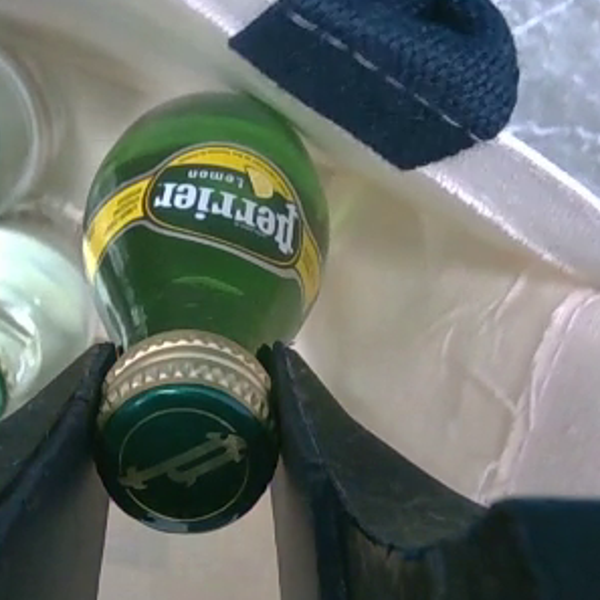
Query: The green Perrier bottle — how wide is it in reality?
A: 4 cm B: 9 cm
Result: A
Query: farther from camera: the green Perrier bottle or the dark strap at pixel 386,41?
A: the dark strap B: the green Perrier bottle
Result: B
